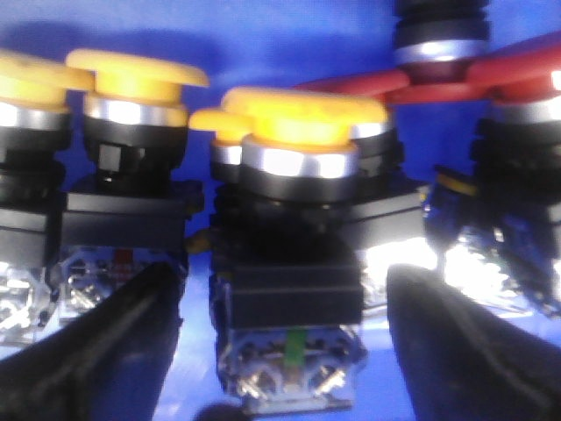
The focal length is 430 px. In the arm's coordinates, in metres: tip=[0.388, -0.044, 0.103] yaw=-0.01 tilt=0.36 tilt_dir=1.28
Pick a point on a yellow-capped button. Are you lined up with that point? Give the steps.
Yellow-capped button: pixel (125, 76)
Where the gripper would land: (279, 316)
Offset right in the image ≈ -0.041 m
Offset up in the image ≈ 0.060 m
Image right, in the arm's axes = (cos(yaw), sin(yaw)) = (cos(-0.01), sin(-0.01)) = (1.000, -0.010)
Image up, in the arm's axes = (-sin(yaw), cos(yaw)) = (0.010, 1.000)
Move = offset right × image right + offset up × image up = -0.041 × (1.000, -0.010) + 0.060 × (0.010, 1.000) = (-0.040, 0.060) m
Target = tip + move = (0.388, -0.044) + (-0.040, 0.060) = (0.348, 0.016) m
Length of the move = √((-0.040)² + 0.060²) = 0.072 m
Lined up (within 0.02 m)? 0.072 ≥ 0.02, so no
